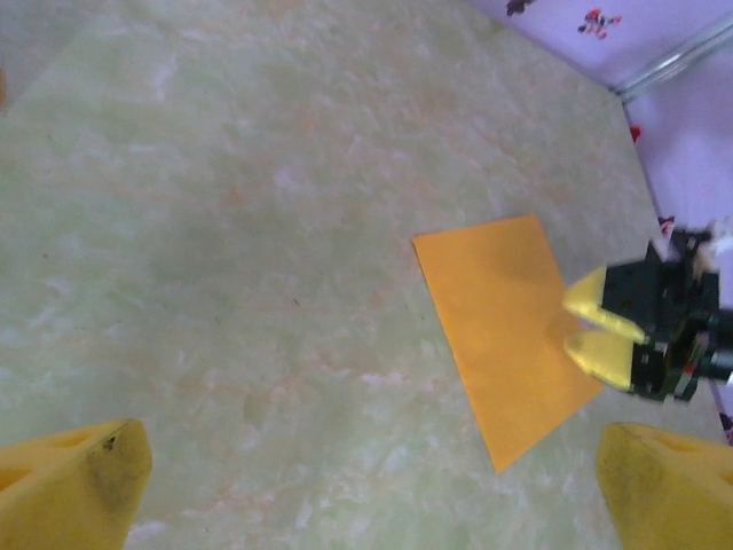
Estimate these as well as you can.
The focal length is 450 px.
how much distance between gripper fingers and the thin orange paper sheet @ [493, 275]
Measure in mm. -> 343 millimetres
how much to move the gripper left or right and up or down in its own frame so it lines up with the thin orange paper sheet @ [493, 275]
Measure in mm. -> 110 millimetres to the right / 131 millimetres down
